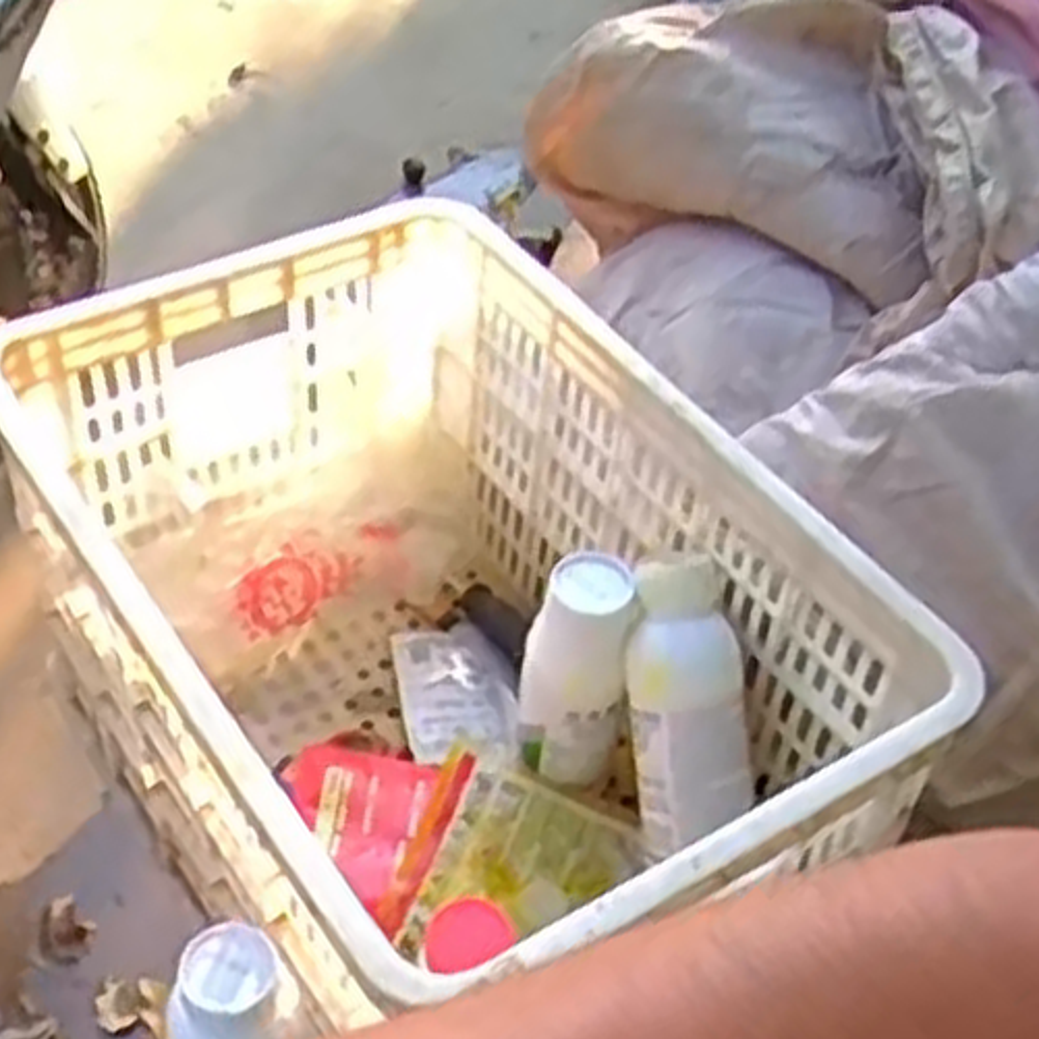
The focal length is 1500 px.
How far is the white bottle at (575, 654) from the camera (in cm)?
96.1
